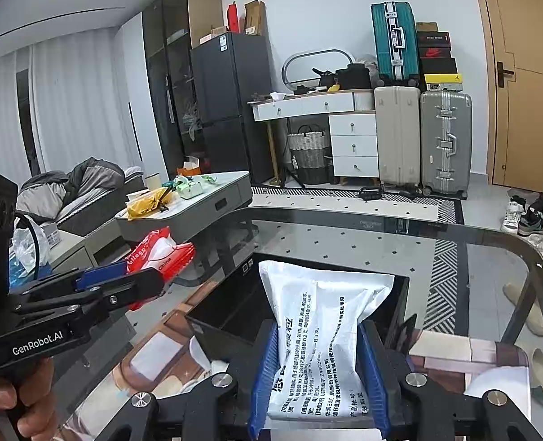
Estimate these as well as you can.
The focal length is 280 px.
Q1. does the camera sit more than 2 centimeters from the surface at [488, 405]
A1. Yes.

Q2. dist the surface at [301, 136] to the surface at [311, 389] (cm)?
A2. 215.3 centimeters.

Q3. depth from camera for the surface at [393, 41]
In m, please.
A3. 1.398 meters.

